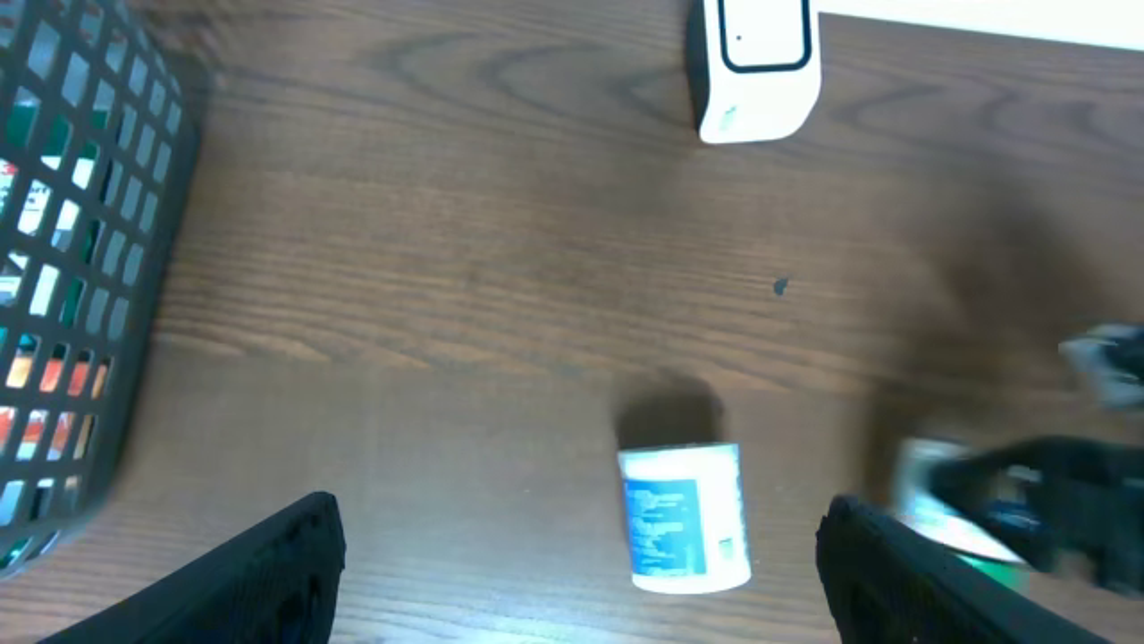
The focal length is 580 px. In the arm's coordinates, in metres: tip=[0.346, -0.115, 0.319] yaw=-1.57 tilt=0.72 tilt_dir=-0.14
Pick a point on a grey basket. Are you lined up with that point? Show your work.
Grey basket: at (100, 136)
Where the gripper would land if lowered straight down: (519, 483)
Offset right in the picture ≈ -0.252 m
Offset up in the picture ≈ 0.195 m
Picture right, in the arm's axes = (cos(yaw), sin(yaw)) = (cos(-1.57), sin(-1.57)) = (0.001, -1.000)
Picture up, in the arm's axes = (-sin(yaw), cos(yaw)) = (1.000, 0.001)
Move = offset right * picture right + offset up * picture up = -0.252 * (0.001, -1.000) + 0.195 * (1.000, 0.001) = (0.195, 0.252) m
New position = tip + move = (0.346, -0.115) + (0.195, 0.252) = (0.541, 0.137) m
Distance to move = sqrt(0.195^2 + 0.252^2) = 0.319 m
Lined up (within 0.02 m)? 0.319 >= 0.02, so no
